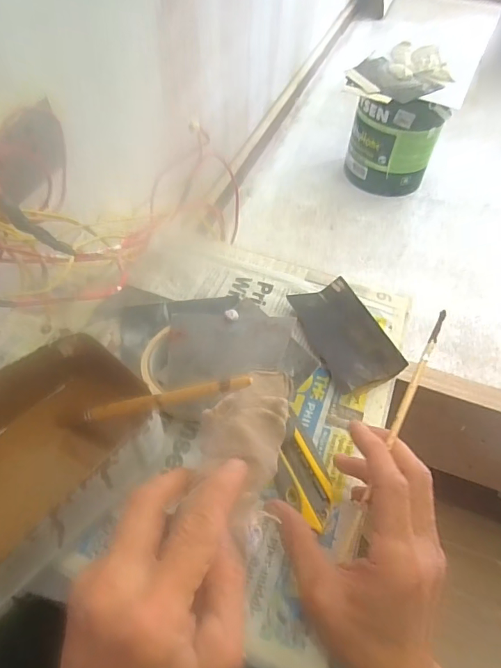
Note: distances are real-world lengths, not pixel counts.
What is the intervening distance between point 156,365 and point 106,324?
0.294ft

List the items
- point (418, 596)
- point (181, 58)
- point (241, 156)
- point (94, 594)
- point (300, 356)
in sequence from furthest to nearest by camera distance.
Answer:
1. point (241, 156)
2. point (181, 58)
3. point (300, 356)
4. point (418, 596)
5. point (94, 594)

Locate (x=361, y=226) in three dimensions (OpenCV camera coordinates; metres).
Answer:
(0.216, -0.210, 0.891)

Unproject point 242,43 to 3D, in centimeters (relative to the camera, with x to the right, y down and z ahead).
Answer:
(-1.4, -51.7, 81.2)

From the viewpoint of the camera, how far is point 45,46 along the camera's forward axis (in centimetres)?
39.4

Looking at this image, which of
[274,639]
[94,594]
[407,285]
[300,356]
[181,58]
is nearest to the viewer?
[94,594]

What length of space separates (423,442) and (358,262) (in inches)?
13.07

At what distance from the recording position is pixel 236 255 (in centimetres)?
51.0

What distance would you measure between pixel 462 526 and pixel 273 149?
0.891 metres

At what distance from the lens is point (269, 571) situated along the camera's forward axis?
1.017ft

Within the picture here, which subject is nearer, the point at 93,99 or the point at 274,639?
the point at 274,639

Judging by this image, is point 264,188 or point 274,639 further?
point 264,188

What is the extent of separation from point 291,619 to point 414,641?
0.077 meters

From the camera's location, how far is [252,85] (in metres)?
0.923

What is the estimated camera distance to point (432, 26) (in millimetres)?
1682

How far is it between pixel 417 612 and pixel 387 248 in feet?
2.279

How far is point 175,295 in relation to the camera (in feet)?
1.538

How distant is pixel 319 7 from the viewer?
1220 mm

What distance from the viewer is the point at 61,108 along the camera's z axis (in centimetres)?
43.0

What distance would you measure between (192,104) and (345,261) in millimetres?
365

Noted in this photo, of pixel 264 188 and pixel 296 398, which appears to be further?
pixel 264 188

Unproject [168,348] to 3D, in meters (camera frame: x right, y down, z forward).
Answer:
(-0.070, 0.012, 0.393)

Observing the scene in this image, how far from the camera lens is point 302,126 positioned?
1131mm
